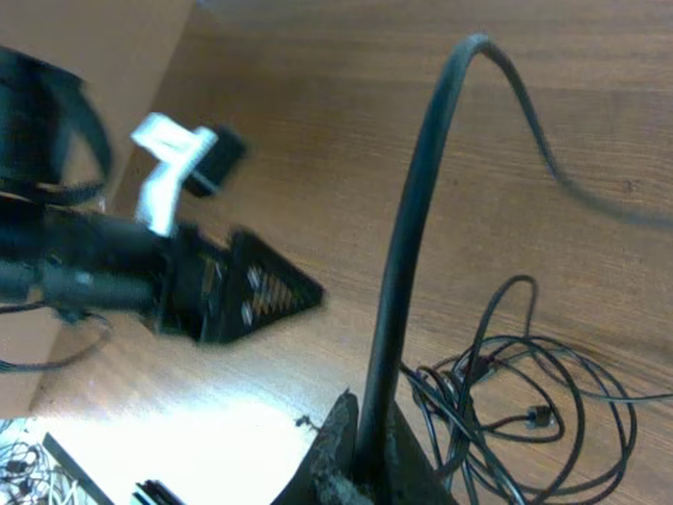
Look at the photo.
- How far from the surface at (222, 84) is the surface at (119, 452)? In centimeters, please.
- approximately 59.0 cm
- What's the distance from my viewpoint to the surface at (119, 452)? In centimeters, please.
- approximately 67.6 cm
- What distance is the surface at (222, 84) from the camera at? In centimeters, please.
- approximately 77.7 cm
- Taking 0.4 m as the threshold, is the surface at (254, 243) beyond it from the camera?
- no
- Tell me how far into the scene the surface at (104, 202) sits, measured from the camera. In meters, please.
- approximately 0.861 m
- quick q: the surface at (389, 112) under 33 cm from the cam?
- no
